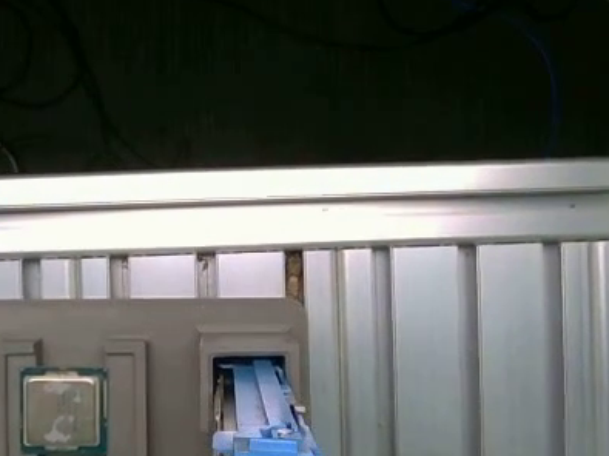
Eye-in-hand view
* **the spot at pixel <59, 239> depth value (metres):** 0.267
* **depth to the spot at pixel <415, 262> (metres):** 0.289
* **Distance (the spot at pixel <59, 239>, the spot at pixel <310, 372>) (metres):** 0.130
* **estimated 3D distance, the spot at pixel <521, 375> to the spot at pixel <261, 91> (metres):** 0.902
